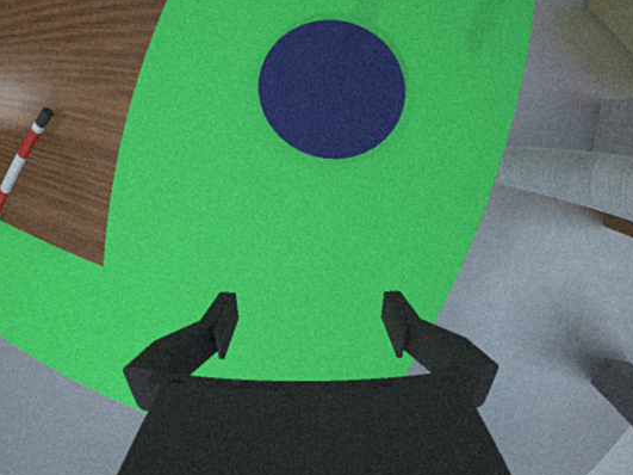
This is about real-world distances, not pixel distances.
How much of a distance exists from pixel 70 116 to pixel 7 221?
0.125 metres

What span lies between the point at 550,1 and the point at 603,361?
2.044m

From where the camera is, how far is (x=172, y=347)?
86 mm

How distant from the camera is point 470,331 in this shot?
45.08 inches

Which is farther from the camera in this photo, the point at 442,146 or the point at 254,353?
the point at 254,353

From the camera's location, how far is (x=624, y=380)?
1.102 metres

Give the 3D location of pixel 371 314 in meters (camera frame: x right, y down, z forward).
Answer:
(0.040, 0.056, 0.222)

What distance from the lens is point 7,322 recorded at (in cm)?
21.4

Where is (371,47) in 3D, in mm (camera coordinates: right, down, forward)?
(35, -118, 169)

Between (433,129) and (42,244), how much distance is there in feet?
1.044

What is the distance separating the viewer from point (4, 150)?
0.169 metres

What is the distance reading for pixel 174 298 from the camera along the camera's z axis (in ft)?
0.695

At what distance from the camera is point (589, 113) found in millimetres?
918

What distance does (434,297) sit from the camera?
0.221 metres

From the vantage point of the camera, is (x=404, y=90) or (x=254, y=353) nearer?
(x=404, y=90)

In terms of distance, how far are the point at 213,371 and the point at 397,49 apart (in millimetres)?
274
